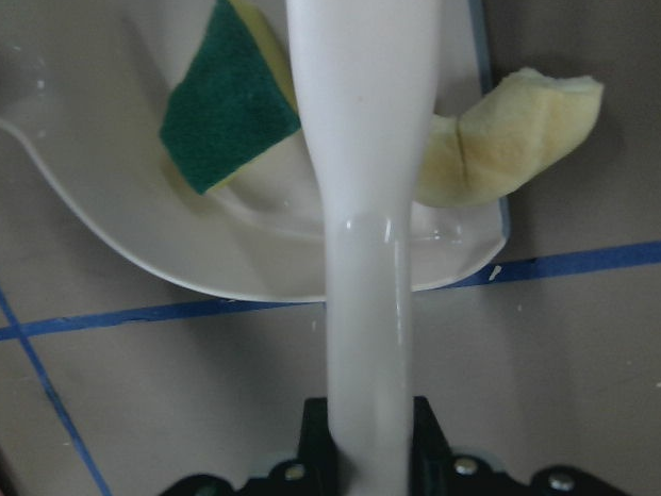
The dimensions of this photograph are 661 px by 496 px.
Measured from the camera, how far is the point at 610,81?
183 mm

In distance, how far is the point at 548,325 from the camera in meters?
0.224

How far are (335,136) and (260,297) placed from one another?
0.318 ft

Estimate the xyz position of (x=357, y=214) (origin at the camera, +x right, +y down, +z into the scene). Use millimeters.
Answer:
(7, -8, 123)

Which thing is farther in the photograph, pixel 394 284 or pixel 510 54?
pixel 510 54

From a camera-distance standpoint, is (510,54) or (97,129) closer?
(510,54)

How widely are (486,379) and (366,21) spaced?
0.188m

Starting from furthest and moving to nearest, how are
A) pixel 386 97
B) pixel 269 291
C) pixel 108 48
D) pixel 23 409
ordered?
pixel 23 409 → pixel 108 48 → pixel 269 291 → pixel 386 97

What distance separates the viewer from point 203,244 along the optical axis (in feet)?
0.729

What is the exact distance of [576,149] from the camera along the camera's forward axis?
0.195m

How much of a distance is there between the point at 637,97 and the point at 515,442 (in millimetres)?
172

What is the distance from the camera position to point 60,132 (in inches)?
8.07

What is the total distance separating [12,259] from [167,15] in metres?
0.197

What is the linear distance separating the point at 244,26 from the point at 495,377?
19.5cm

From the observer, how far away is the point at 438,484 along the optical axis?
115 millimetres

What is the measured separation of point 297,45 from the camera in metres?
0.124

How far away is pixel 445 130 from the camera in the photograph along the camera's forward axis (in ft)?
0.588

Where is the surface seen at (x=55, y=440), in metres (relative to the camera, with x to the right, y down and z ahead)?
(-0.215, 0.150, 0.383)

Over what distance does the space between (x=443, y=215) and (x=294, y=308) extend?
0.097 meters

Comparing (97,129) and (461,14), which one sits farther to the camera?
(97,129)

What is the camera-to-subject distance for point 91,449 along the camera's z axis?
1.225ft

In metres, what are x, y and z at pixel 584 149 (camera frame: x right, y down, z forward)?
(0.100, -0.039, 0.194)

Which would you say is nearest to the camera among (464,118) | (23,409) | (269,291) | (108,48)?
(464,118)
